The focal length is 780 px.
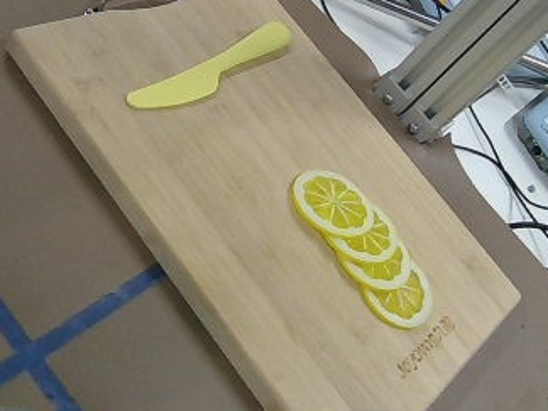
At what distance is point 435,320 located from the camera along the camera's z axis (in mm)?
526

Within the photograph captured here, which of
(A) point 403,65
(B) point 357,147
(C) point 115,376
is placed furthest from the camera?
(A) point 403,65

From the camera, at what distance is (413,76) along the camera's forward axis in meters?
0.63

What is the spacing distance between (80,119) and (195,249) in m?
0.10

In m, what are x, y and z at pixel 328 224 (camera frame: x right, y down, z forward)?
(0.036, 0.012, 0.509)

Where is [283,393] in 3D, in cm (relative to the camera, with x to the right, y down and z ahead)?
(0.5, 10.1, 43.5)

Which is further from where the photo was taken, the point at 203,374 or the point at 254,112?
the point at 254,112

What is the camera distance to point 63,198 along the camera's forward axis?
0.45 m

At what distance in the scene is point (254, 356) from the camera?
0.44 meters

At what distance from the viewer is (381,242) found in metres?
0.52

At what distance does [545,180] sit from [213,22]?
0.52 metres

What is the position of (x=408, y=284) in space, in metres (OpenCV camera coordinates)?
(0.089, 0.052, 0.524)

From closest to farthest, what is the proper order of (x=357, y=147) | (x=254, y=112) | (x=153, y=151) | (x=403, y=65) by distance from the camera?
(x=153, y=151), (x=254, y=112), (x=357, y=147), (x=403, y=65)

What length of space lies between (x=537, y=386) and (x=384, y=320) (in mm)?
148

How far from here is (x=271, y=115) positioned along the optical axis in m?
0.55

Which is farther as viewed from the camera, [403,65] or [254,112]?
[403,65]

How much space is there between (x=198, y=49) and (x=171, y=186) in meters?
0.13

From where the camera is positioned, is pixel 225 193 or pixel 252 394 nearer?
pixel 252 394

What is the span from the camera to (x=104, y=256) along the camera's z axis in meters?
0.44

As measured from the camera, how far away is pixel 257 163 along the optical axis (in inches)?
20.42

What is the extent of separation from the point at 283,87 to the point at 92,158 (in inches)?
6.70

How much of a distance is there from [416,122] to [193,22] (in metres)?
0.20

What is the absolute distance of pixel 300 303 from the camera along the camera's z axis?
0.47 metres
